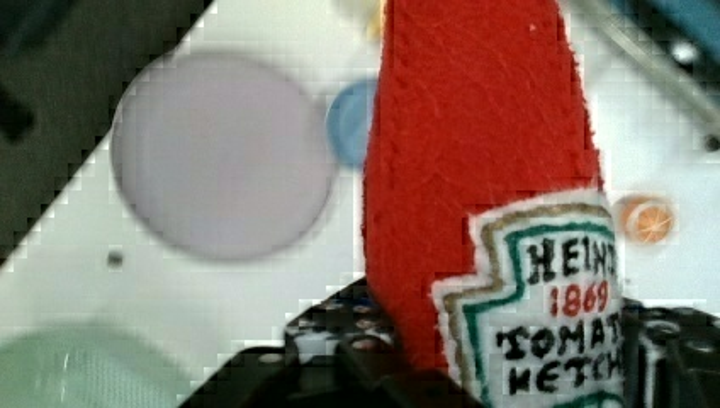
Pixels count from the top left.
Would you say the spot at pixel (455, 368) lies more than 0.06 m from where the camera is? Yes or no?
yes
